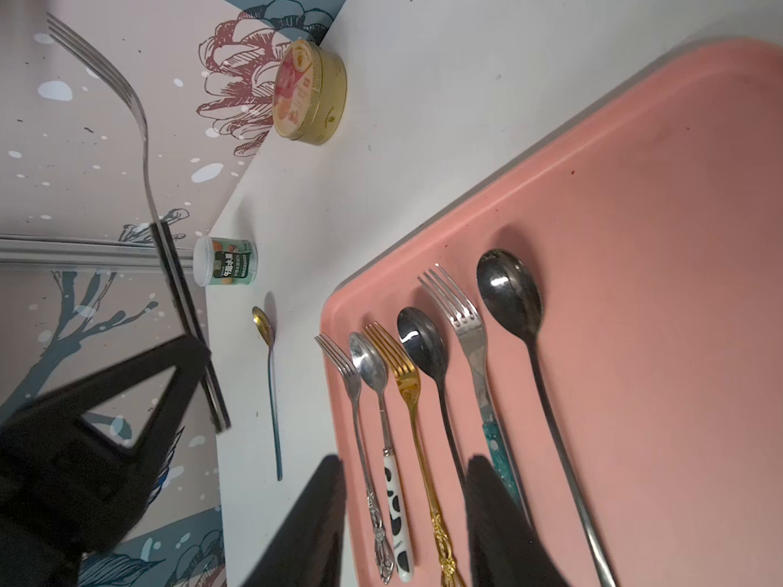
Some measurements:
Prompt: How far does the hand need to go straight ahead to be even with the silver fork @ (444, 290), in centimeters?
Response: Approximately 18.7 cm.

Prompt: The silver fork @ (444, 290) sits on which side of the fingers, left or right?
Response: Right.

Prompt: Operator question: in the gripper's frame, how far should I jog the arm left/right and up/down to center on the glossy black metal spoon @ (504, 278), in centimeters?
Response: Right: 6.0 cm; down: 2.3 cm.

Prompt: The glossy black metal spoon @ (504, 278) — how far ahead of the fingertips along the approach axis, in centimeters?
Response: Approximately 13.7 cm.

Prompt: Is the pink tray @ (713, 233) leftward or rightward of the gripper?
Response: Right.

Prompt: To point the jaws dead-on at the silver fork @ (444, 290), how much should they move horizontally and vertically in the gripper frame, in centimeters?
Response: Right: 3.1 cm; down: 6.0 cm.

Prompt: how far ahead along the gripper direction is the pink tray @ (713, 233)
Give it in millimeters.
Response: Approximately 97 mm.

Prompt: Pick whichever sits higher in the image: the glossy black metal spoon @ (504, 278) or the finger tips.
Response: The glossy black metal spoon @ (504, 278).

